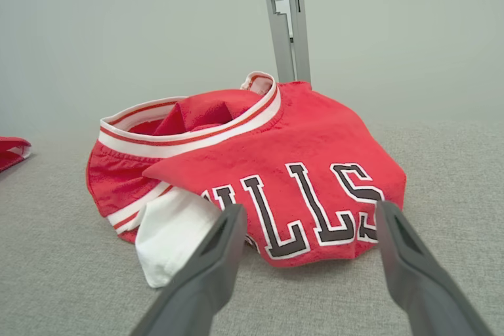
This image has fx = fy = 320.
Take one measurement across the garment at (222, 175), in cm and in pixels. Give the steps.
Real span ≈ 23.3 cm
Opposite edges: (92, 194), (386, 153)
Apparent span = sqrt((386 - 92)^2 + (194 - 153)^2) = 297 px
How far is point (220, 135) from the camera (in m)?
0.246
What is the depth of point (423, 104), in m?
0.723
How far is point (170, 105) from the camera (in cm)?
30.6
